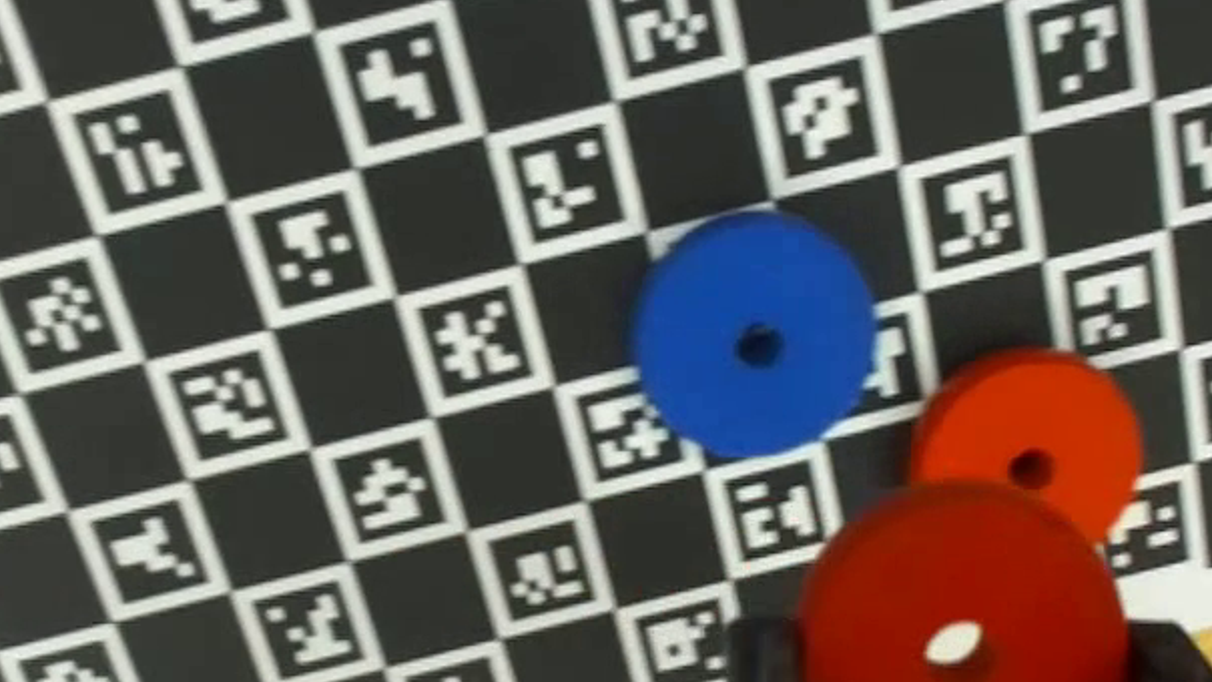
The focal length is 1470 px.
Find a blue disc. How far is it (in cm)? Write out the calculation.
Pixel: (753, 311)
Edges: (637, 363), (871, 305)
Apparent size = sqrt((871 - 637)^2 + (363 - 305)^2) = 241 px
Real size ≈ 3.7 cm
Depth = focal length * real size / apparent size = 1470 * 3.7 / 241 = 22.6 cm
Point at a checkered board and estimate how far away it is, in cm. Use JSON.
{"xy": [137, 201], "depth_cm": 22.0}
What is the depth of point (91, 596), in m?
0.241
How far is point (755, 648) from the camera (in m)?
0.157
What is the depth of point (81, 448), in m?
0.233
